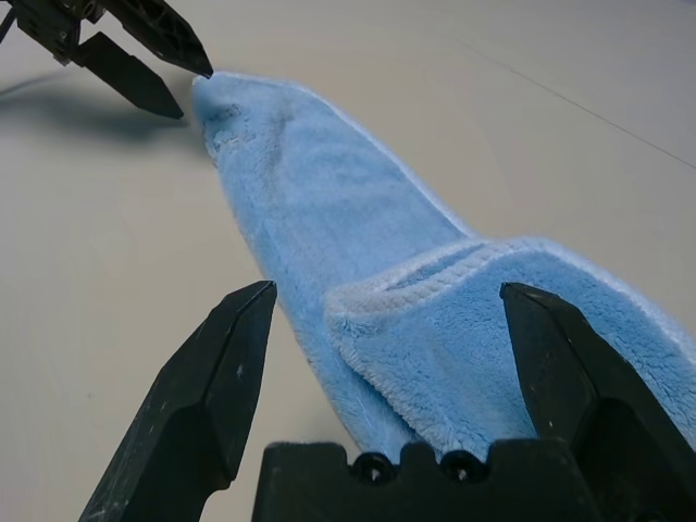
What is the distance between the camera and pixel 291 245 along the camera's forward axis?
0.741 feet

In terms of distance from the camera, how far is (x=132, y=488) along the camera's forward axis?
6.2cm

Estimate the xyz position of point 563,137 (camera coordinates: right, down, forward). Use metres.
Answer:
(0.191, -0.106, 0.366)

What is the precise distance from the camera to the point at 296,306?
20.3 centimetres

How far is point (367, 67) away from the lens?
0.43m

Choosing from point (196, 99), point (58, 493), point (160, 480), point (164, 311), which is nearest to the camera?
point (160, 480)

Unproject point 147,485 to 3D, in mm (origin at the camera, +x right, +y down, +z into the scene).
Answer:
(-30, 34, 64)

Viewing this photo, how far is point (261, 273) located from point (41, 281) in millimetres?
104

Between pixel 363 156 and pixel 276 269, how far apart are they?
11.8 centimetres

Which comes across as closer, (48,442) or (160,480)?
(160,480)

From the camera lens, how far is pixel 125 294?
20.3cm

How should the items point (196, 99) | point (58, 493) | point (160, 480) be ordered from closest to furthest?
point (160, 480), point (58, 493), point (196, 99)

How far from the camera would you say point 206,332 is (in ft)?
0.30

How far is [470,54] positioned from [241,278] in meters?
0.42

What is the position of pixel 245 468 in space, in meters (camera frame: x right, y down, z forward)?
(-0.035, 0.075, 0.153)

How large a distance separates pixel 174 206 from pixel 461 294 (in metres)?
0.17

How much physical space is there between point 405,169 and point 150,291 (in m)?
0.17

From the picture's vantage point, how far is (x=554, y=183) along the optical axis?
308 millimetres

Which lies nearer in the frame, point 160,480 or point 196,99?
point 160,480

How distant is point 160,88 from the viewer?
0.928 ft

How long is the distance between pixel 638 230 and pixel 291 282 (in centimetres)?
23.2

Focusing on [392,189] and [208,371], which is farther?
[392,189]

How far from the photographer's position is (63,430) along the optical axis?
0.15 metres
